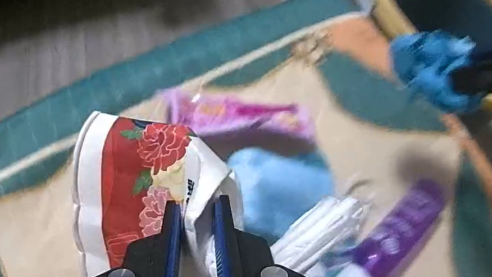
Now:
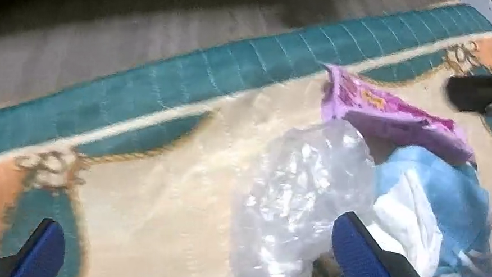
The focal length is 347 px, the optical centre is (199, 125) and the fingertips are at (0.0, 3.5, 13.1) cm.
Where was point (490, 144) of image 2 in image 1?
[342, 123]
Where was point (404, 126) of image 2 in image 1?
[240, 131]
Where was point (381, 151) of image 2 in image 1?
[224, 154]
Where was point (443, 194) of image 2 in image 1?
[279, 186]
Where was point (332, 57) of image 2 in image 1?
[175, 76]
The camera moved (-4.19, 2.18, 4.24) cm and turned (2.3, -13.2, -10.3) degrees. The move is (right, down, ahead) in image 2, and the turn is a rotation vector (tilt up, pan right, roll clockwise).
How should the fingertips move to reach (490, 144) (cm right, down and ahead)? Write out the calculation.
Same point in image 1: (342, 123)
Lens distortion: too large to triangulate
Depth ≈ 18.7 cm
Right of the camera ≈ 21.3 cm
Down from the camera ≈ 1.4 cm
From the fingertips = (right, down, depth) − fingertips = (21.3, 1.4, 18.7) − (0.0, 3.5, 13.1) = (21.3, -2.1, 5.6) cm
Would closing now pinch that exact spot? no
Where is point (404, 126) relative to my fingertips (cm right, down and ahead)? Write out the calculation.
Same point in image 1: (240, 131)
Lens distortion: too large to triangulate
Depth ≈ 17.5 cm
Right of the camera ≈ 11.8 cm
Down from the camera ≈ 0.0 cm
From the fingertips = (right, down, depth) − fingertips = (11.8, 0.0, 17.5) − (0.0, 3.5, 13.1) = (11.8, -3.5, 4.4) cm
Would closing now pinch that exact spot? no
